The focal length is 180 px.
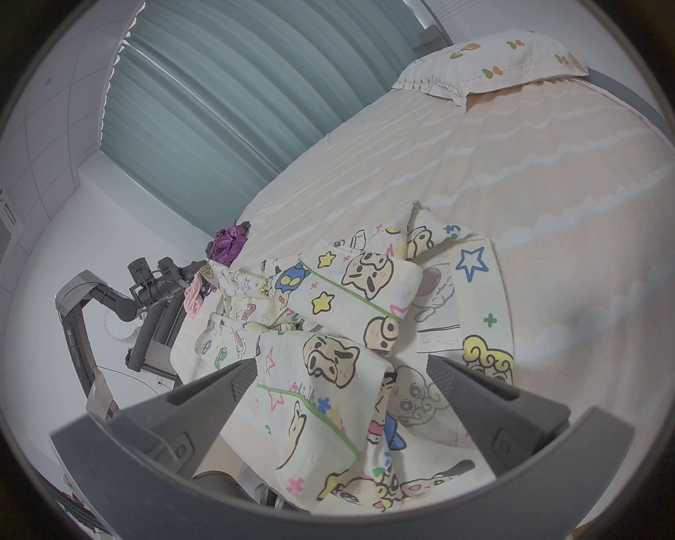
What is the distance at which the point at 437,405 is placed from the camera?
84 millimetres

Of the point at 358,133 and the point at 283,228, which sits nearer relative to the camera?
the point at 283,228

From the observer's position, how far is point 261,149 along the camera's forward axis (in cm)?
136.3

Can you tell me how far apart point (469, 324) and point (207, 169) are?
2.265 meters

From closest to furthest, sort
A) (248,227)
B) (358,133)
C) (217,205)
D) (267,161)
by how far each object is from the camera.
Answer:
(358,133) < (248,227) < (267,161) < (217,205)

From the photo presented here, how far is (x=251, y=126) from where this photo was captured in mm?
1191

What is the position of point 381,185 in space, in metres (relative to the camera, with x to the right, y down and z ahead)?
(0.068, -0.130, 0.258)

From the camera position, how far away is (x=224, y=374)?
0.065 metres

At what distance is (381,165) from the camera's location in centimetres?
29.3

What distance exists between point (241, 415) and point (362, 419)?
19.7cm

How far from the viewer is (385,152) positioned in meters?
0.314

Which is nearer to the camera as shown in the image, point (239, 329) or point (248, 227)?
point (239, 329)

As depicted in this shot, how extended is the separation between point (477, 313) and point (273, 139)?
1.772 metres

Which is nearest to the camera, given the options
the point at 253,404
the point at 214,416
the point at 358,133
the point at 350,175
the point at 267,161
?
the point at 214,416

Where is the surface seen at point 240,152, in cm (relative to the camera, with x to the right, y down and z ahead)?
(-89.0, -108.7, 136.6)

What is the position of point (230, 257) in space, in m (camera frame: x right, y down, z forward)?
(-0.418, -0.049, 0.646)

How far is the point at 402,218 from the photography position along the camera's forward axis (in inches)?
6.19

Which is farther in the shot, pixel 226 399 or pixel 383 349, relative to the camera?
pixel 383 349

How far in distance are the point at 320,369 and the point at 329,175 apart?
0.460 metres

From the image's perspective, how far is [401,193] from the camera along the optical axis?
217mm

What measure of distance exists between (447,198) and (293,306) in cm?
19.6

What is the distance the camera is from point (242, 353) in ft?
0.788

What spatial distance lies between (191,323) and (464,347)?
3.159 ft
